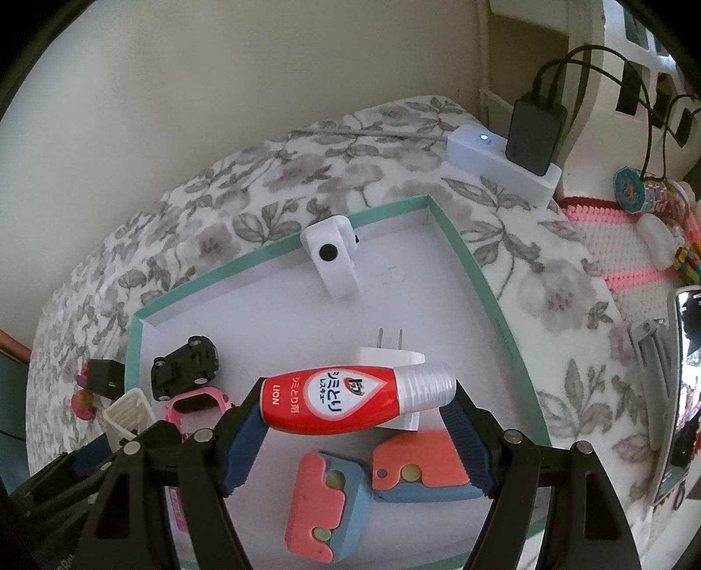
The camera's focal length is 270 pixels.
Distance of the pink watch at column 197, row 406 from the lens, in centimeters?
Somewhere near 16.1 centimetres.
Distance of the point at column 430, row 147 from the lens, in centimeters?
Somewhere near 24.8 centimetres.
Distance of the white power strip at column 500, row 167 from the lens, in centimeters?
Somewhere near 19.4 centimetres.
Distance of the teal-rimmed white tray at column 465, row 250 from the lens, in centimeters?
Somewhere near 15.9 centimetres.
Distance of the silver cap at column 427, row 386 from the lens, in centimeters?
Somewhere near 9.3 centimetres.
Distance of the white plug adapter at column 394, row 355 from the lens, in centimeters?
Somewhere near 13.8 centimetres.
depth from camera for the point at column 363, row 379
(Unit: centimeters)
I'd say 9.6 centimetres.
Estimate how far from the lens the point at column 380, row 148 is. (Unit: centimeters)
Roughly 26.0 centimetres from the viewpoint.
